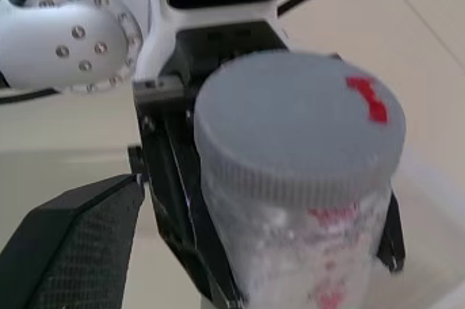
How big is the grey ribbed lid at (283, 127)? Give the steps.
Real span ≈ 4.4 cm
Edge pixels: (195, 118), (403, 141)
Span in pixels = √((403 - 195)² + (141 - 118)²) = 209 px
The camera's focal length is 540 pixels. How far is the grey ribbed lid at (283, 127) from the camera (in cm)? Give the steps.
Distance from the camera = focal length × real span / span in pixels = 540 × 4.4 / 209 = 11.4 cm
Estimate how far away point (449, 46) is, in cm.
51.6
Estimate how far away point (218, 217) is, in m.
0.12
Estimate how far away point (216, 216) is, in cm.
12.6
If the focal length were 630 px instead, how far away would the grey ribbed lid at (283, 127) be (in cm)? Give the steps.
Distance from the camera = focal length × real span / span in pixels = 630 × 4.4 / 209 = 13.3 cm
